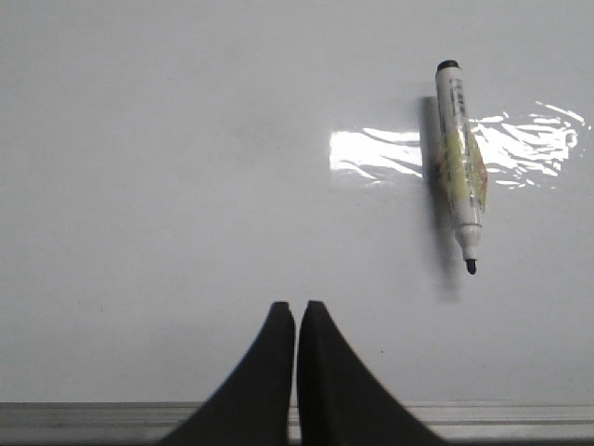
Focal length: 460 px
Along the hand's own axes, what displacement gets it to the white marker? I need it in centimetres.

right 9.3, up 0.1, forward 14.8

